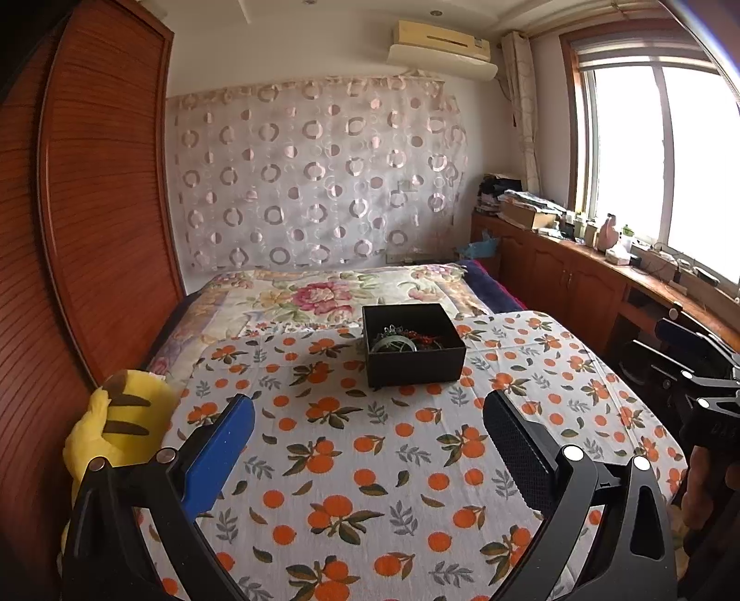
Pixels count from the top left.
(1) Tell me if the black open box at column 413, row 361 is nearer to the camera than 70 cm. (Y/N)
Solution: Y.
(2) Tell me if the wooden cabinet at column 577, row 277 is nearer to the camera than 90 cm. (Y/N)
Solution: N.
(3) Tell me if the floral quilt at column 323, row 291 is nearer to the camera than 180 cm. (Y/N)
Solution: Y.
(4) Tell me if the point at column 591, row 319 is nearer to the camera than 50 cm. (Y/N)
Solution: N.
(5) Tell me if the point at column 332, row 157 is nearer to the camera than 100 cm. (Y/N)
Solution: N.
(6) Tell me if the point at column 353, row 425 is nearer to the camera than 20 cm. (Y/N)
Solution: N.
